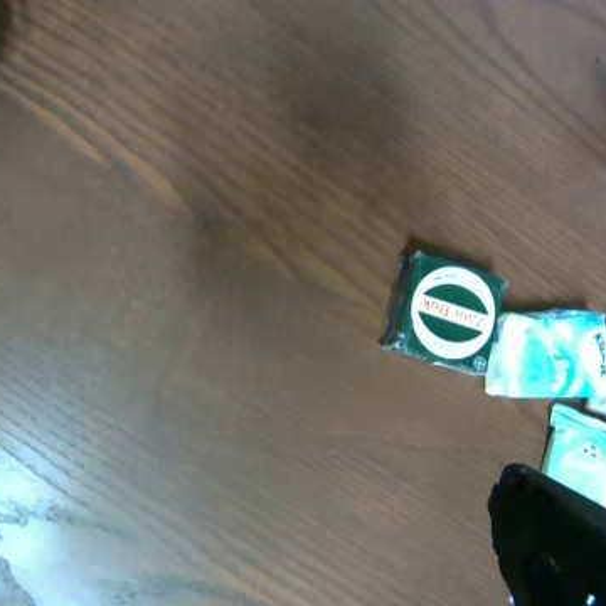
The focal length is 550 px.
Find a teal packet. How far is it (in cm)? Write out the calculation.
Pixel: (549, 362)
Endpoints: (549, 312), (549, 398)
Size in the image = 398 - 312 = 86 px
True size ≈ 5.4 cm
Distance = focal length · true size / size in the image = 550 · 5.4 / 86 = 34.5 cm
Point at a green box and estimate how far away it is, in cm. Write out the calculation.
Pixel: (445, 305)
Endpoints: (391, 298), (494, 325)
Size in the image = √((494 - 391)² + (325 - 298)²) = 106 px
True size ≈ 6.4 cm
Distance = focal length · true size / size in the image = 550 · 6.4 / 106 = 33.2 cm
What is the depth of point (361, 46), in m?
0.365
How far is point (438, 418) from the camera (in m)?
0.352
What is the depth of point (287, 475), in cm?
33.4
